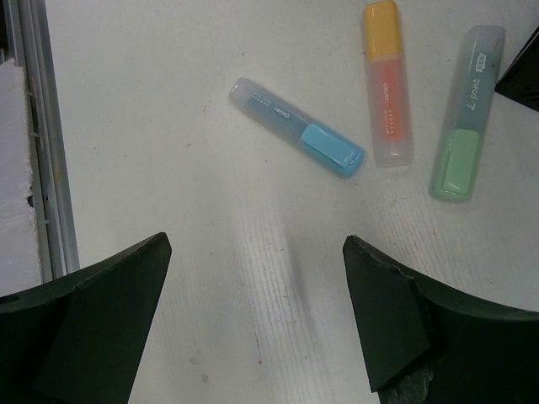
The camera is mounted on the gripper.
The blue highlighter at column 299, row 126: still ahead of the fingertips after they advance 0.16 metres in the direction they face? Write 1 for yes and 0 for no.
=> 0
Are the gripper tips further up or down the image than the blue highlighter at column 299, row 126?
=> Down.
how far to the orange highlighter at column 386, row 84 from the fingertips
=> 0.153 metres.
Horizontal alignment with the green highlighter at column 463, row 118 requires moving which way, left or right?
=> Right.
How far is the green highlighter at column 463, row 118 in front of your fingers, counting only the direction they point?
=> 0.097 metres.
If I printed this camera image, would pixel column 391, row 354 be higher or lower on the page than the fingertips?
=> Lower.
